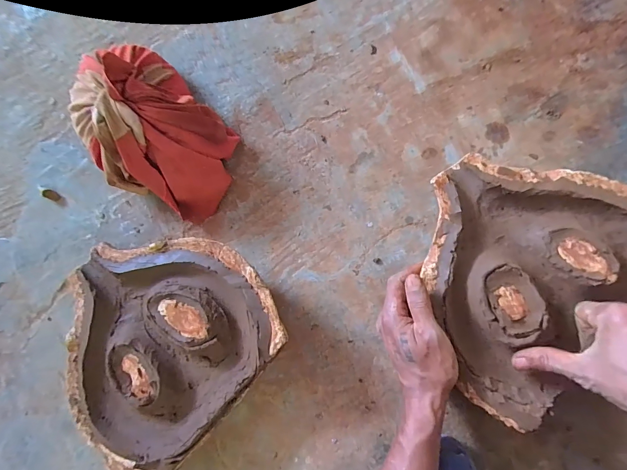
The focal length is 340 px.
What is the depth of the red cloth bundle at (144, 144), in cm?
43.7
